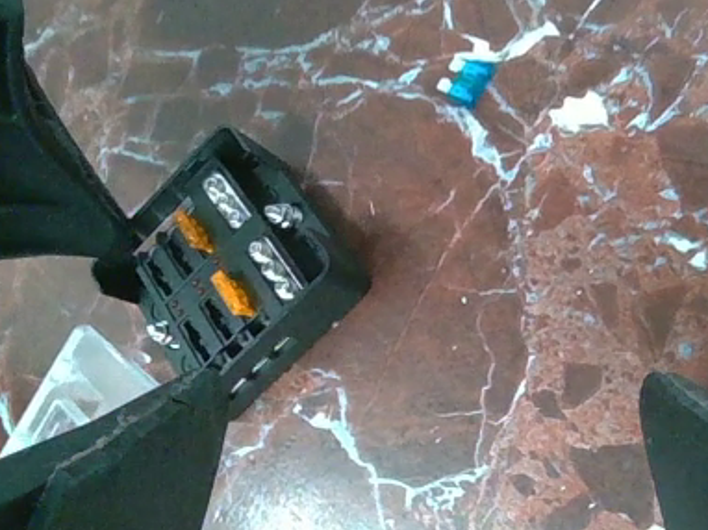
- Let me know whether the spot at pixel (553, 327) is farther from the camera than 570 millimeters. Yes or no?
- no
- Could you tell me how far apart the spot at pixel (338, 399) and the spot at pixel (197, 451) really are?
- about 149 millimeters
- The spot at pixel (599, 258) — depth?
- about 241 millimeters
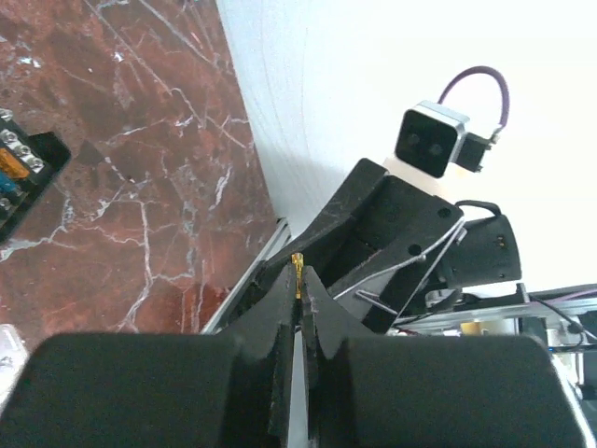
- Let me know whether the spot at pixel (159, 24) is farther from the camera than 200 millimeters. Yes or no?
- yes
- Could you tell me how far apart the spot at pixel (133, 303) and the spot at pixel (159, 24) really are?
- about 346 millimeters
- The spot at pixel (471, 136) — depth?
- about 231 millimeters
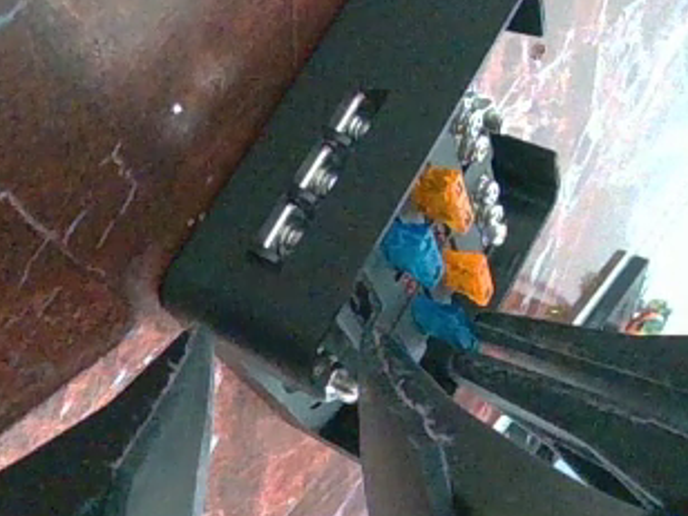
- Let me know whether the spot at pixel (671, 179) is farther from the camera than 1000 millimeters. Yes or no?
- no
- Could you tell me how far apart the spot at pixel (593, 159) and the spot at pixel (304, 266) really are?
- about 277 millimeters
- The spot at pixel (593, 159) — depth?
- about 390 millimeters
